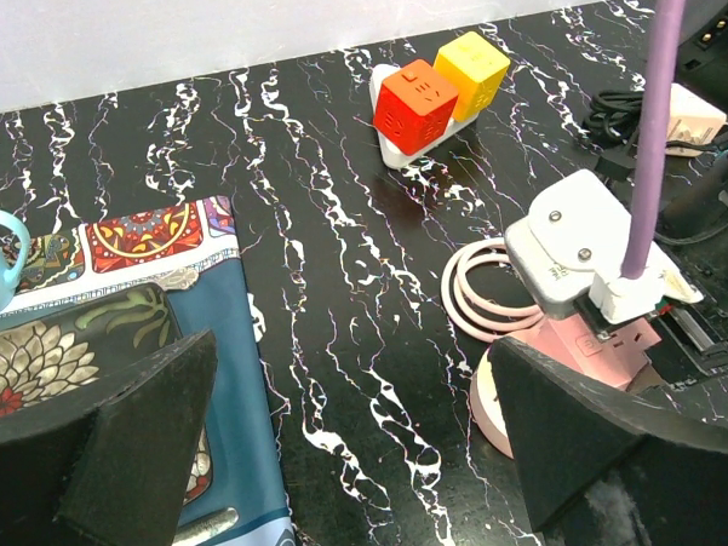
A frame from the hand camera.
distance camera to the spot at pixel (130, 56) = 60 centimetres.
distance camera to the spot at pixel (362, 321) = 41 centimetres.
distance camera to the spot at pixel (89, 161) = 54 centimetres.
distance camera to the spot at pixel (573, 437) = 10 centimetres.
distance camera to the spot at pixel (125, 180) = 52 centimetres.
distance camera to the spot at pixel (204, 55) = 63 centimetres.
